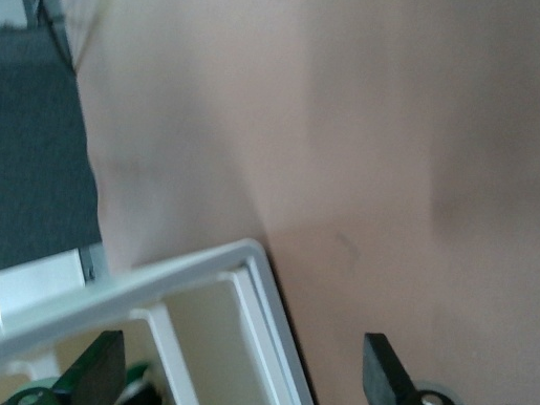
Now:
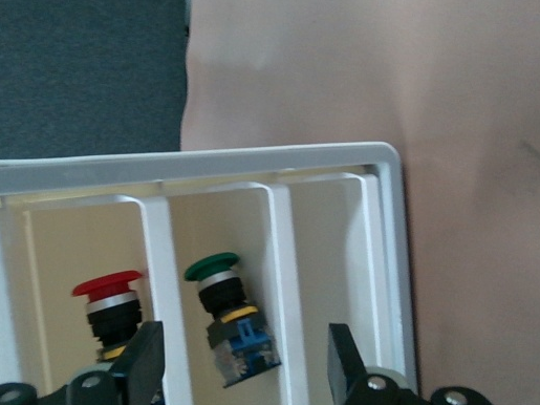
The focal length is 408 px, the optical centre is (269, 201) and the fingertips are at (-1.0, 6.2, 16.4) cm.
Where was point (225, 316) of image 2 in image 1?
out of view
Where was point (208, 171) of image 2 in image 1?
[84, 322]
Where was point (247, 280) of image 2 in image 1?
[159, 383]
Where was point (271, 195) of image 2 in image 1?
[150, 319]
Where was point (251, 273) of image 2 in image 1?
[158, 378]
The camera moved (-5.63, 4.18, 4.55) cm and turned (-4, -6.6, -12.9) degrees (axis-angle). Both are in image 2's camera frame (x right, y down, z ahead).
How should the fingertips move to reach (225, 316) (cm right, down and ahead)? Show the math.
Match in image 1: out of view, so can't triangulate
Depth ≈ 24.5 cm
Right of the camera = (x - centre x) * depth / focal length = (225 - 269) * 24.5 / 408 = -2.6 cm
Down from the camera = (y - centre y) * depth / focal length = (316 - 201) * 24.5 / 408 = 6.9 cm
Offset = (right, down, depth) - fingertips = (-2.6, 6.9, 24.5) - (-1.0, 6.2, 16.4) = (-1.6, 0.7, 8.1) cm
Is that point where the fingertips would close? no
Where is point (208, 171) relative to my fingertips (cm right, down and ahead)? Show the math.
Match in image 1: (84, 322)
Lens distortion: small
Corrected for the turn = (84, 322) rotated by (4, 6.6, 12.9) degrees = (122, 251)
Parallax in x = 122 - 208 = -86 px
Pixels from centre = 122 - 269 = -147 px
Depth = (focal length * move right - pixels from centre * move ahead) / parallax = (408 * (-5.63) - (-147) * 4.55) / (-86) = (-2297.04 - (-668.85)) / (-86) = -1628.19 / (-86) = 18.9 cm
Right of the camera = (x - centre x) * depth / focal length = (208 - 269) * 18.9 / 408 = -2.8 cm
Down from the camera = (y - centre y) * depth / focal length = (171 - 201) * 18.9 / 408 = -1.4 cm
Offset = (right, down, depth) - fingertips = (-2.8, -1.4, 18.9) - (-1.0, 6.2, 16.4) = (-1.8, -7.6, 2.5) cm
Is that point where the fingertips would close? no
